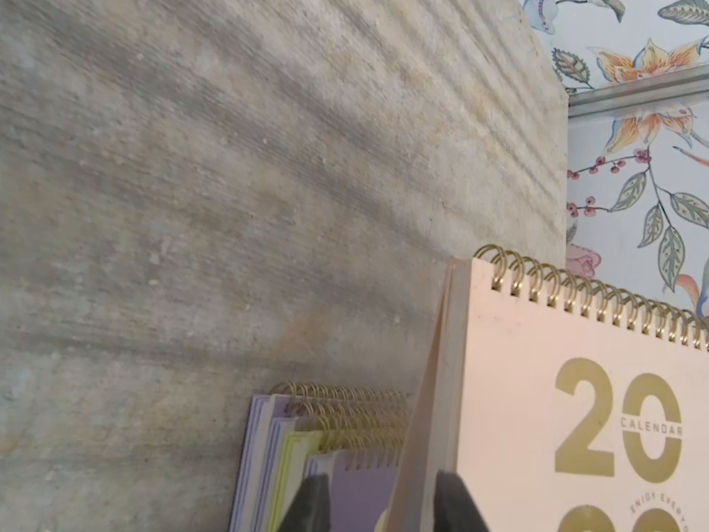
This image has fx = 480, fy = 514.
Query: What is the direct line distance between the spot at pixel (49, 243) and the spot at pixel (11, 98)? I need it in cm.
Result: 4.7 centimetres
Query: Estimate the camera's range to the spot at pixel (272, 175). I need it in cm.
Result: 25.7 centimetres
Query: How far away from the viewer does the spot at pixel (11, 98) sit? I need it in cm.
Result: 16.7 centimetres
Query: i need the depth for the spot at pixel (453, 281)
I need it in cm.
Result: 15.2 centimetres
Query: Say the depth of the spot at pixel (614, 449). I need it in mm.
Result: 163 millimetres
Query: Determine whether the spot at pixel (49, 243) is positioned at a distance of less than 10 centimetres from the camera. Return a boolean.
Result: False
